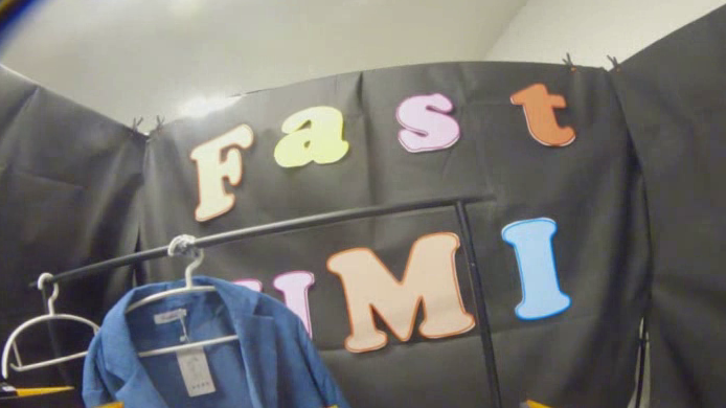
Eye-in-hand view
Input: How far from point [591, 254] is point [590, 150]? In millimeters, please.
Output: Approximately 389 millimetres.
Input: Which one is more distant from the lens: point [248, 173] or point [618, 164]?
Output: It would be point [248, 173].
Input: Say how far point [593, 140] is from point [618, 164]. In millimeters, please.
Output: About 122 millimetres, straight-line.
